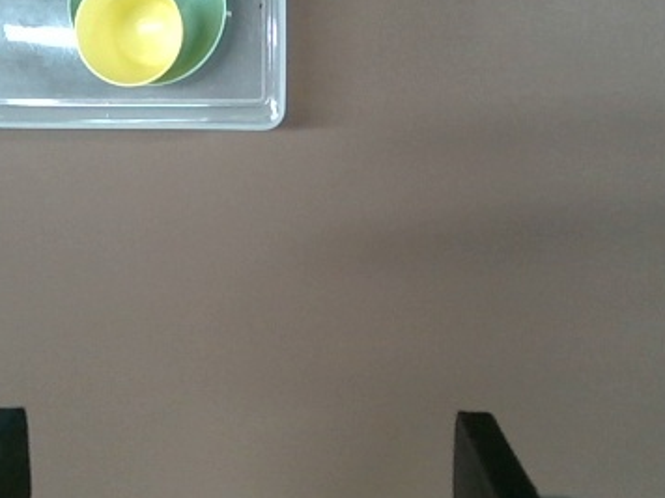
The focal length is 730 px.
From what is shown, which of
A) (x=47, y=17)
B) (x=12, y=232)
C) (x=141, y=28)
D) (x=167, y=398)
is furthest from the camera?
(x=167, y=398)

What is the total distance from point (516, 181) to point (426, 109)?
100mm

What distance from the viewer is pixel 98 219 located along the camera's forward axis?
0.60 m

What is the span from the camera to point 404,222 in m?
0.62

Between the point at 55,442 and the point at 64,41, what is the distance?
0.35m

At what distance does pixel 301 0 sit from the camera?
0.57 meters

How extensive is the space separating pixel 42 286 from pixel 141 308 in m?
0.09

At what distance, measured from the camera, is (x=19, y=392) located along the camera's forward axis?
636mm

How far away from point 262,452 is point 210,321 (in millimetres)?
131

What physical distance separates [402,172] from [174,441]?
31.4 cm

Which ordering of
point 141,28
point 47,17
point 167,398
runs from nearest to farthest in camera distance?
1. point 141,28
2. point 47,17
3. point 167,398

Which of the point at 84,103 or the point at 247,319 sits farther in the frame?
the point at 247,319

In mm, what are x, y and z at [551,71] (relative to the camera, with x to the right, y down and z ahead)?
(182, -148, 603)

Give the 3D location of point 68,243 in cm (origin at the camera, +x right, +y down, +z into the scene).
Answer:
(-22.6, -0.5, 60.8)

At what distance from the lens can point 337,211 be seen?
0.62 metres

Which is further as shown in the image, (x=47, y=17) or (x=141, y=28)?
(x=47, y=17)

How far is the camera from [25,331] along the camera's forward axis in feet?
2.04

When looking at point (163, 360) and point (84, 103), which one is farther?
point (163, 360)

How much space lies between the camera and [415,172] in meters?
0.61

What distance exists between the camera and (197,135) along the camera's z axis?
594 mm

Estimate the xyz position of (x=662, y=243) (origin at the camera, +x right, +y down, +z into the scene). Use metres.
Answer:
(0.285, -0.006, 0.647)

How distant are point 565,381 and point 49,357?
18.00 inches

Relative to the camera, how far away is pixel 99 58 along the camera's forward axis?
49.5cm
